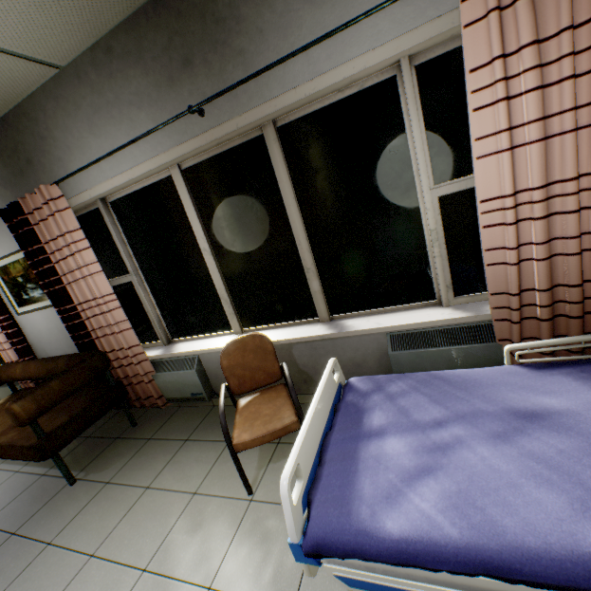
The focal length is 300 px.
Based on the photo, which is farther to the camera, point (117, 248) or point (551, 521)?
point (117, 248)

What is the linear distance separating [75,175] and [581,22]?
3622mm

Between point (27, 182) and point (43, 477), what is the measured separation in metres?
2.95

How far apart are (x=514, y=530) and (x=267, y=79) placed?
2.55m

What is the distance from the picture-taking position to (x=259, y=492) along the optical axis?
2.10 m

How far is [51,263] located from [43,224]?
1.39 feet

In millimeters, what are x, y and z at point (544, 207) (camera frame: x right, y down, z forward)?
(1342, -474, 1637)

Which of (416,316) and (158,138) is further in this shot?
(158,138)

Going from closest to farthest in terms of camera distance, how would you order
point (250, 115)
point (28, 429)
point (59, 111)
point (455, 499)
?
point (455, 499), point (250, 115), point (59, 111), point (28, 429)

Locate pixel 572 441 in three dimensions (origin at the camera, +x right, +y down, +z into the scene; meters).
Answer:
(1.04, 0.55, 1.13)

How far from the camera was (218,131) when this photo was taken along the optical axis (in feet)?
7.24

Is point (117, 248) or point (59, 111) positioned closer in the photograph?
point (59, 111)

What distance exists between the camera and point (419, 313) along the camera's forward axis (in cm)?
228

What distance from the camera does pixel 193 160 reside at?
255 centimetres

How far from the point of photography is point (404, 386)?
174 centimetres

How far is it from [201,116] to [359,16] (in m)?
1.19

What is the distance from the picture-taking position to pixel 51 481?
2920 mm

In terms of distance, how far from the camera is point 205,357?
3119mm

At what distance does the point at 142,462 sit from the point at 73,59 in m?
3.40

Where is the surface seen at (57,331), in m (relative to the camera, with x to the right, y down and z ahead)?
(-2.99, 0.45, 3.80)

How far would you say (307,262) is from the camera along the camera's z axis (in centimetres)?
252

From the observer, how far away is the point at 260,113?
2.07 meters

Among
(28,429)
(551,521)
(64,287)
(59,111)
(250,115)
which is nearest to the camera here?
(551,521)
